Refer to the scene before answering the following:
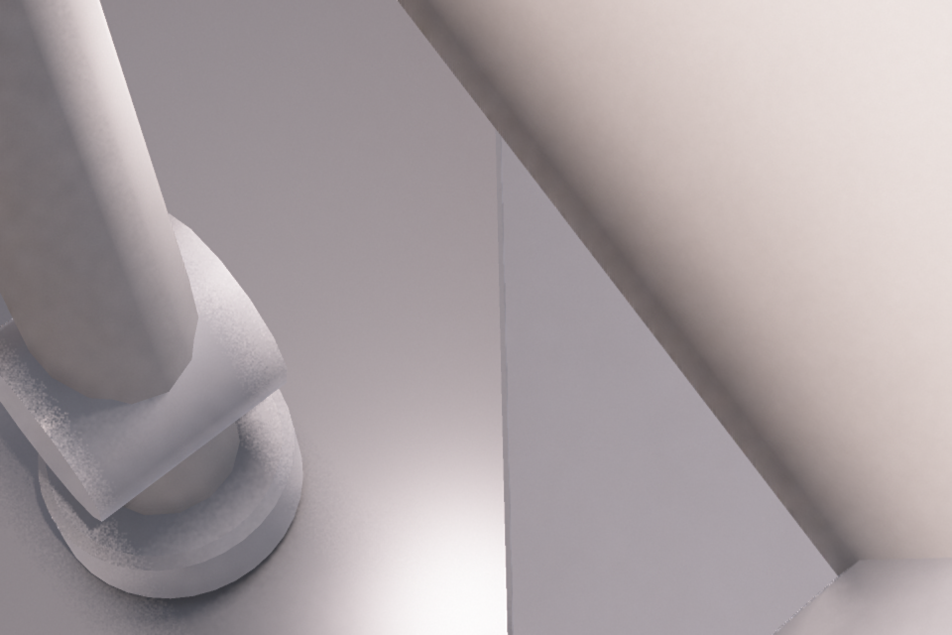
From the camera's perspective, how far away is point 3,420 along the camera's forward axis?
0.765 metres

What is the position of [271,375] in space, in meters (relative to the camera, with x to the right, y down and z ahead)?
(-0.069, 0.020, 0.656)

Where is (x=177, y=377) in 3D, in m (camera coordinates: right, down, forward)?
(-0.097, 0.020, 0.632)

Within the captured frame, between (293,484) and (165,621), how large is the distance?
69mm

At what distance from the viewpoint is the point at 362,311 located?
0.783 metres

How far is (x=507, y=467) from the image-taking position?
0.747 metres

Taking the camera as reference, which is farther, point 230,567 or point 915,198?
point 230,567

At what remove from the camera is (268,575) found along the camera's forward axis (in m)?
0.728

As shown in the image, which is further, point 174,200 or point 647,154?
point 174,200

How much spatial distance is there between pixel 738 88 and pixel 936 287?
0.023 m

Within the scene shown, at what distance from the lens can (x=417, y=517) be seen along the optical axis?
0.737m

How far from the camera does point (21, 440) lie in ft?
2.494

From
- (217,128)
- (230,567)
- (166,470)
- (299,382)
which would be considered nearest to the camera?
(166,470)

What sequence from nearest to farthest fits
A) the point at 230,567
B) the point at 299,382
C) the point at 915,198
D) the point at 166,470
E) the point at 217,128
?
1. the point at 915,198
2. the point at 166,470
3. the point at 230,567
4. the point at 299,382
5. the point at 217,128

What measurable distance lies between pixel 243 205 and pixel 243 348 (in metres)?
0.178

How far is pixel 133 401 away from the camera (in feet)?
2.055

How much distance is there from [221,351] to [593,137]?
48.1cm

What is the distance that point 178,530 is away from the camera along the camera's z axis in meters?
0.700

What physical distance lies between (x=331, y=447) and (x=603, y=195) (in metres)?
0.588

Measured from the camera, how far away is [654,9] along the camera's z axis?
0.524ft

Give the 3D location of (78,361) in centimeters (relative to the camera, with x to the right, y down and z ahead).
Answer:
(-12.3, 1.4, 60.0)

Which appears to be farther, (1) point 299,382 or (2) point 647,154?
(1) point 299,382

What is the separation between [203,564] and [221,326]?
4.21 inches
